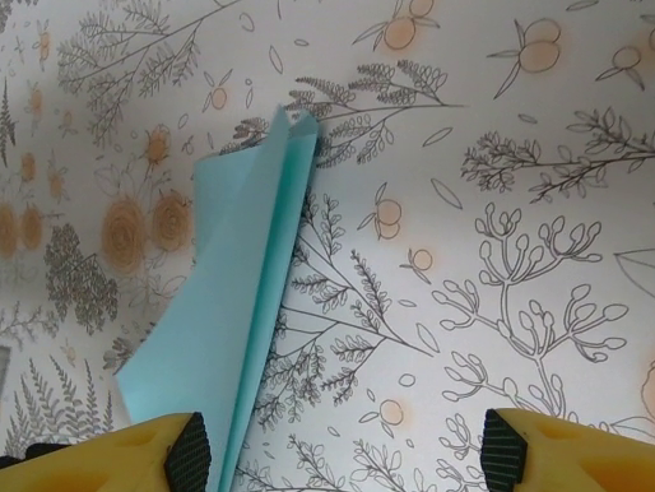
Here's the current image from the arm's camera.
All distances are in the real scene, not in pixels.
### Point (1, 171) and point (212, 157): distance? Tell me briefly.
roughly 0.223 meters

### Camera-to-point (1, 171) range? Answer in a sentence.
I'd estimate 0.355 meters.

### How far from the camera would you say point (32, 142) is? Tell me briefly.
Looks like 0.326 meters.

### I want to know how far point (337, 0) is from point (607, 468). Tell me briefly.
roughly 0.169 meters

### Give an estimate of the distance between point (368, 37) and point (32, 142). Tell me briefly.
Roughly 0.257 meters in a straight line.

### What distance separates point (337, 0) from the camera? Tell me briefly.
0.181 meters.

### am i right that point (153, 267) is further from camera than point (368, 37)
Yes

